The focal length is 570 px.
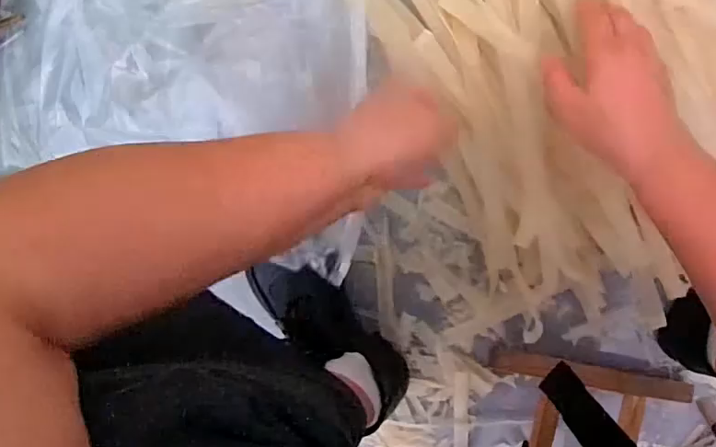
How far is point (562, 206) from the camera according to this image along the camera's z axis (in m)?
0.47

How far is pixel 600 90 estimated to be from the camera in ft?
1.13

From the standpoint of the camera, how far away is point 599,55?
1.146 ft

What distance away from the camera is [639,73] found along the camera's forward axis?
332mm

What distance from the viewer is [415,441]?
26.55 inches

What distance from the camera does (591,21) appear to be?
0.38 metres

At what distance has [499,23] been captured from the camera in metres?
0.42

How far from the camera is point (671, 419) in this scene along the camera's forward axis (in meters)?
0.64

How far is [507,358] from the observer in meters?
0.61
